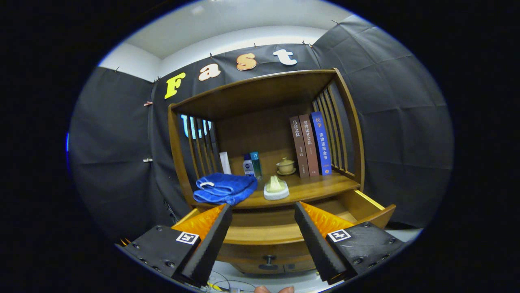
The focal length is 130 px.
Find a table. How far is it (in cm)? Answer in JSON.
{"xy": [320, 188], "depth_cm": 35.9}
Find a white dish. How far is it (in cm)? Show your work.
Position in the image: (276, 189)
Endpoints: (263, 189), (287, 185)
Size in the image = sqrt((287 - 263)**2 + (189 - 185)**2) = 24 px
Actual size ~ 7.0 cm
Distance from the camera = focal length * actual size / size in the image = 130 * 7.0 / 24 = 37.9 cm
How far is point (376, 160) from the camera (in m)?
0.653
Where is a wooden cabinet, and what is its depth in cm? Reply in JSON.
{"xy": [264, 93], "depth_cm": 42.2}
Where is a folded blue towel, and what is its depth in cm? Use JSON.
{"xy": [224, 188], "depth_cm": 38.4}
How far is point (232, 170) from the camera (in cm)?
69.5
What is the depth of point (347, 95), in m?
0.275
